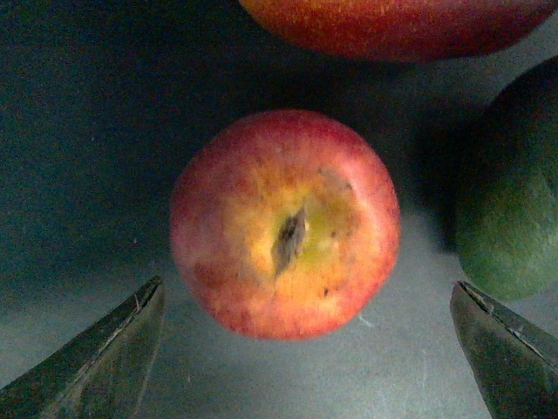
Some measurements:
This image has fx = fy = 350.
Q: the depth at the apple @ (285, 222)? (Unit: mm)
A: 82 mm
Q: dist the dark green fruit @ (515, 193) to the apple @ (285, 222)? (Unit: mm)
A: 73 mm
Q: Give me the depth of the dark green fruit @ (515, 193). (Unit: mm)
A: 103 mm
Q: Note to self: check how much farther pixel (156, 150) is from the camera than pixel (481, 294). (Unit: mm)
A: 54 mm
Q: dist pixel (487, 371) to pixel (281, 117)? (Unit: mm)
A: 81 mm
Q: Report the point-to-point distance between pixel (500, 309) and pixel (52, 382). (Unit: mm)
A: 98 mm
Q: which is nearer, pixel (500, 309) or pixel (52, 382)
A: pixel (52, 382)
Q: Give me the range from the camera to pixel (493, 374). (Unit: mm)
A: 82 mm
